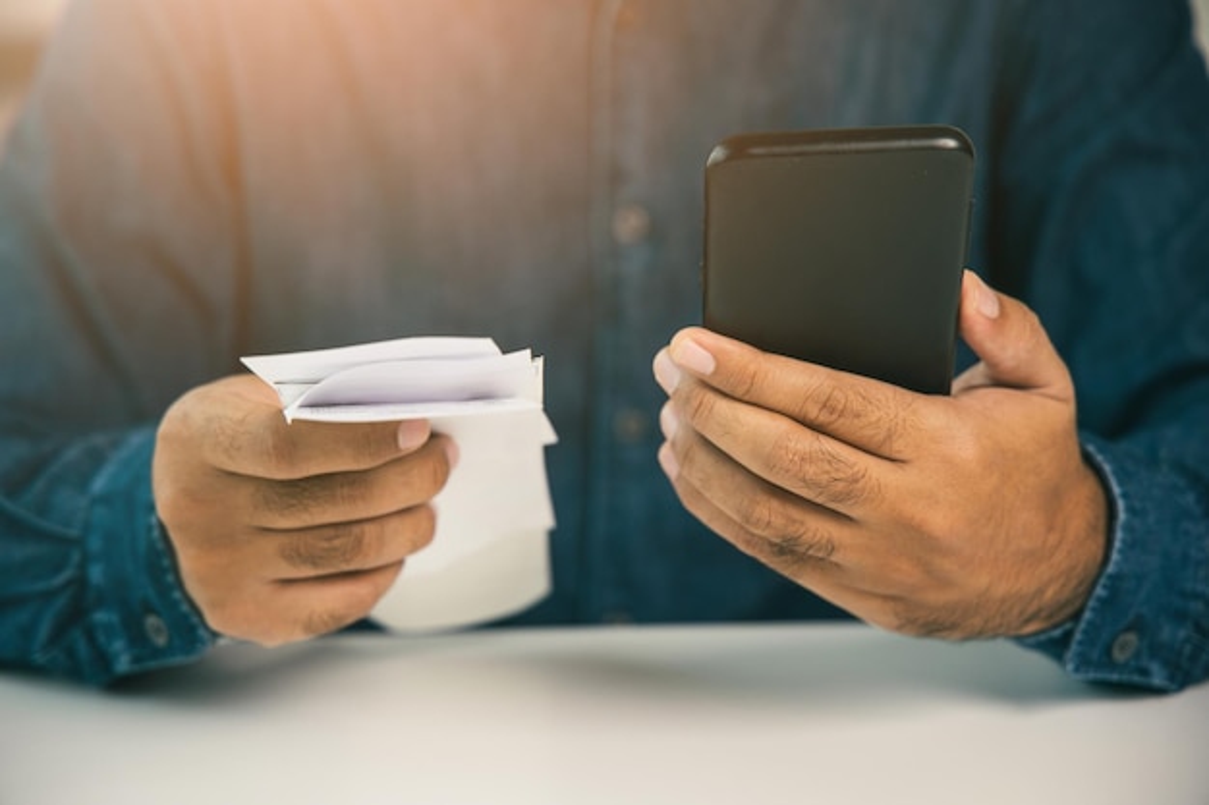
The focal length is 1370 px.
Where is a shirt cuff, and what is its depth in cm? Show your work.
Pixel: (136, 574)
Opposite edges: (118, 450), (151, 668)
Apparent size = sqrt((151 - 118)**2 + (668 - 450)**2) = 220 px
Real size ~ 7.4 cm
Depth = focal length * real size / apparent size = 1370 * 7.4 / 220 = 46.1 cm
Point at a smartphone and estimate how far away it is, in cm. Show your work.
Pixel: (843, 248)
Opposite edges: (705, 203), (960, 286)
Apparent size = sqrt((960 - 705)**2 + (286 - 203)**2) = 268 px
Real size ~ 7.6 cm
Depth = focal length * real size / apparent size = 1370 * 7.6 / 268 = 38.9 cm
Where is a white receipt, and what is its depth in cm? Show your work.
Pixel: (483, 477)
Opposite edges: (379, 342), (530, 605)
Apparent size = sqrt((530 - 379)**2 + (605 - 342)**2) = 303 px
Real size ~ 9.4 cm
Depth = focal length * real size / apparent size = 1370 * 9.4 / 303 = 42.5 cm
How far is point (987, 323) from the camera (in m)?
0.395
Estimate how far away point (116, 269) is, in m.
0.553
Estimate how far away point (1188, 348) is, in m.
0.522
